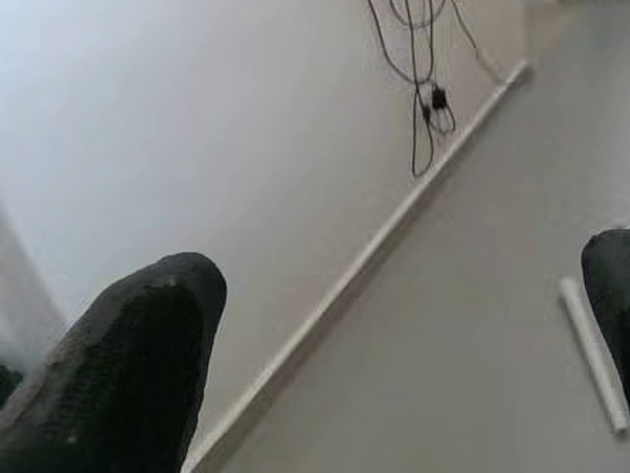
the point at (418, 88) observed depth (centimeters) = 151.5
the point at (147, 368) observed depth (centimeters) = 7.6
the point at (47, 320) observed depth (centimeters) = 88.9
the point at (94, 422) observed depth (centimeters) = 6.6
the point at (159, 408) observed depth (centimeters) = 7.9
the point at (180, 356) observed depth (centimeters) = 8.6
